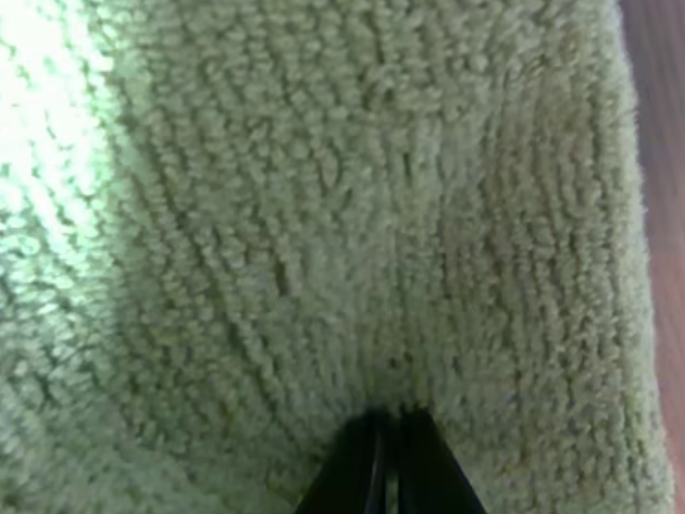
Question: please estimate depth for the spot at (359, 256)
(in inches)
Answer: Somewhere near 3.5 in.

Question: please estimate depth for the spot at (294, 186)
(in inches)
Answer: Somewhere near 3.3 in.

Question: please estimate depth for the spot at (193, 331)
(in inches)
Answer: Somewhere near 3.3 in.

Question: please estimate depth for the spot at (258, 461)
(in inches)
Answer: Somewhere near 3.7 in.

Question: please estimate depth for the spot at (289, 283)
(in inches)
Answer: Somewhere near 3.4 in.

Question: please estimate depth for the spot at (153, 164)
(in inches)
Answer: Somewhere near 3.1 in.

